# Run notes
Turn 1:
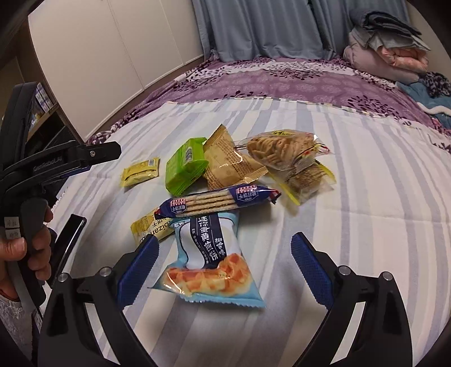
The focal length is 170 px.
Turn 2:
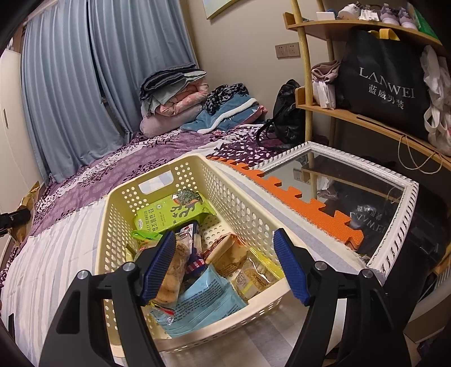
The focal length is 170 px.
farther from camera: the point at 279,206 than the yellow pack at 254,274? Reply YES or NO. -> YES
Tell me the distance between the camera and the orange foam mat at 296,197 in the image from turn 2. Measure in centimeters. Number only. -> 31.9
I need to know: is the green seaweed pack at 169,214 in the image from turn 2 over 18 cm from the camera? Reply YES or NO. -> YES
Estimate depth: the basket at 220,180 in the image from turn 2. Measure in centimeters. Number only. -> 24.4
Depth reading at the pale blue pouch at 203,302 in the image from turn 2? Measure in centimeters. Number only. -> 14.5
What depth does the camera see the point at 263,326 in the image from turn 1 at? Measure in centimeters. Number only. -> 10.9
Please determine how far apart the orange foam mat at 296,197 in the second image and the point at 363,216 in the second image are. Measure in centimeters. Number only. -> 14.4
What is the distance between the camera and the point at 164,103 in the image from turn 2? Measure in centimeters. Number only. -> 117.4
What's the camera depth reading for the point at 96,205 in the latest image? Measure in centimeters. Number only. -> 63.2
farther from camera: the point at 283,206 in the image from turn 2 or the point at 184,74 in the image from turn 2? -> point at 184,74 in the image from turn 2
